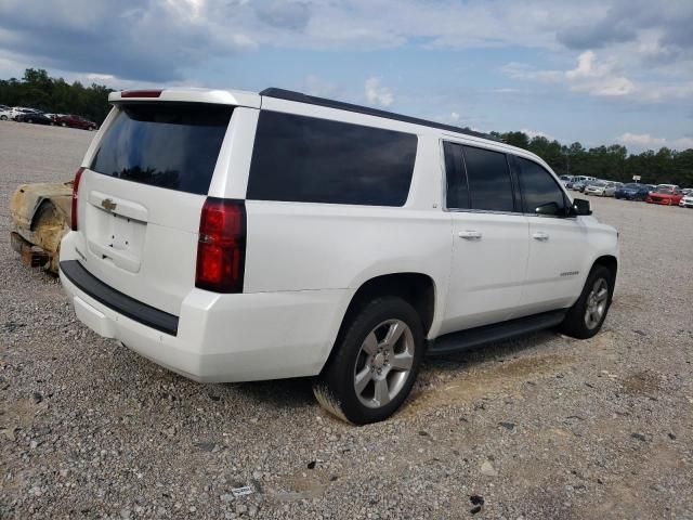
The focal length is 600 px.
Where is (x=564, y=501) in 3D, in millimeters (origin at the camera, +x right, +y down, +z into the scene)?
(1164, 1285, 3223)

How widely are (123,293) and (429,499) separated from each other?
2000mm

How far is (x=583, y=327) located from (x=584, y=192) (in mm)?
47535

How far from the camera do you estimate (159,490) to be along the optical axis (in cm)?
292

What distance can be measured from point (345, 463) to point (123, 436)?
124 centimetres

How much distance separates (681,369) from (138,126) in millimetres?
5090

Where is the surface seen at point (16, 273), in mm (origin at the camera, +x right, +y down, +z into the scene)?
(-3397, 139, 6223)

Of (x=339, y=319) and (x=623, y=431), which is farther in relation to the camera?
(x=623, y=431)

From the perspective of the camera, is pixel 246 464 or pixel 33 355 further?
pixel 33 355

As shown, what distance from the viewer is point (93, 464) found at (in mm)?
3059

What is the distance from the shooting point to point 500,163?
4777mm

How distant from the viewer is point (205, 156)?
3055 millimetres

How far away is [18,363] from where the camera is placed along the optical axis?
4.12 m

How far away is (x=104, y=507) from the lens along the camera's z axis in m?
2.75

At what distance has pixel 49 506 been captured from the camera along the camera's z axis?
2717mm

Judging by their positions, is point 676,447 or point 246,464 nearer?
point 246,464

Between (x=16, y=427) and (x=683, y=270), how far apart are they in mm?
11921

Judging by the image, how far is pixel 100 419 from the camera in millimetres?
3498

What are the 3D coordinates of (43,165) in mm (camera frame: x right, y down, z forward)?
(-8698, -2723, 17359)

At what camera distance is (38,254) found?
6109mm

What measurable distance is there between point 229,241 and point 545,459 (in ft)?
7.57
